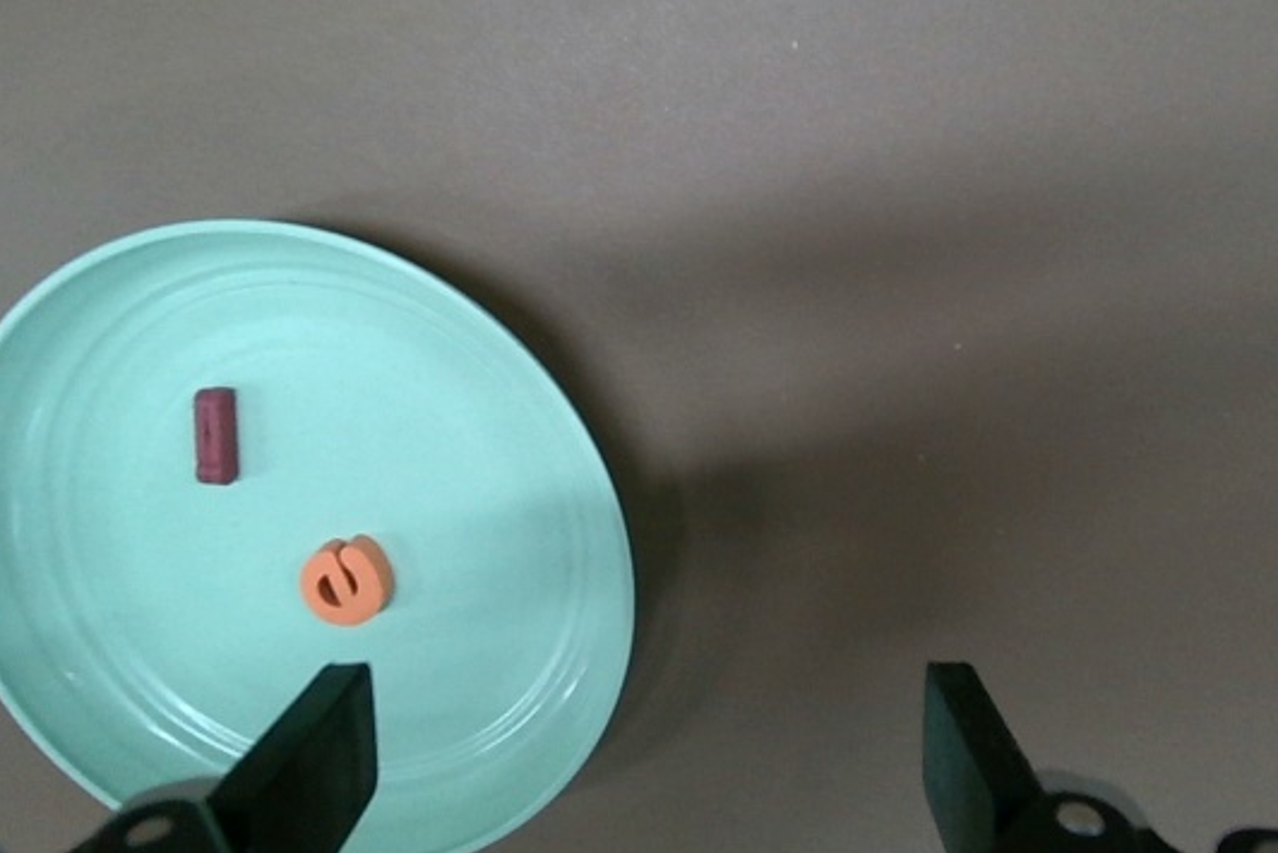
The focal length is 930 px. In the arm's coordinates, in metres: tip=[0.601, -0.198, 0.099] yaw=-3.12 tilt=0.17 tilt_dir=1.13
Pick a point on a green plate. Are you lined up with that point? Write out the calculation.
Green plate: pixel (140, 625)
Where the gripper would land: (703, 459)
Gap right in the picture ≈ -0.171 m
Gap up in the picture ≈ -0.051 m
Picture right, in the arm's axes = (cos(yaw), sin(yaw)) = (cos(-3.12), sin(-3.12)) = (-1.000, -0.022)
Picture up, in the arm's axes = (-sin(yaw), cos(yaw)) = (0.022, -1.000)
Move = gap right × picture right + gap up × picture up = -0.171 × (-1.000, -0.022) + (-0.051) × (0.022, -1.000) = (0.170, 0.055) m
New position = tip + move = (0.601, -0.198) + (0.170, 0.055) = (0.771, -0.143) m
Distance to move = √(0.170² + 0.055²) = 0.179 m
Lined up (within 0.02 m)? 0.179 ≥ 0.02, so no
